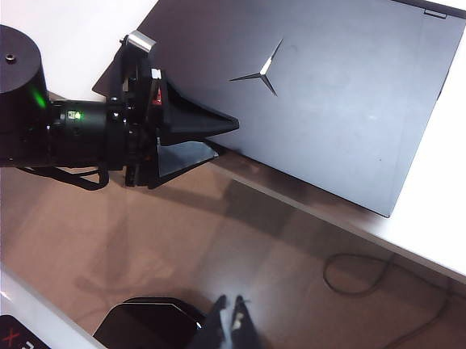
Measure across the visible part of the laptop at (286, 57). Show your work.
Real size ≈ 35.9 cm
Opposite edges: (155, 5), (429, 115)
Size in pixels = sqrt((429 - 155)^2 + (115 - 5)^2) = 295 px
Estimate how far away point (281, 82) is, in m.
0.407
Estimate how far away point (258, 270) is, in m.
1.084
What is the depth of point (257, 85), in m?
0.409
